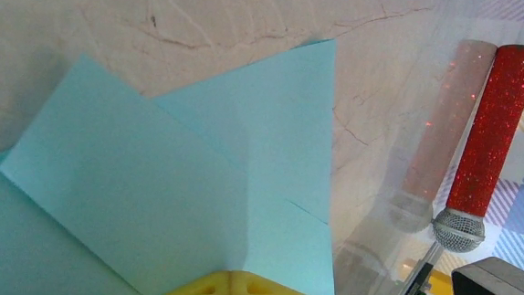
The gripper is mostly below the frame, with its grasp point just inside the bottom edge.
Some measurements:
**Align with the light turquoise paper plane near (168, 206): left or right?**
left

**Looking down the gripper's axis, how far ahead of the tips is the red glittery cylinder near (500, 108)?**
0.293 meters

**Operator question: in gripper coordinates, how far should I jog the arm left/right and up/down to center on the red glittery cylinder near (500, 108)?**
0.292 meters right, 0.048 meters down

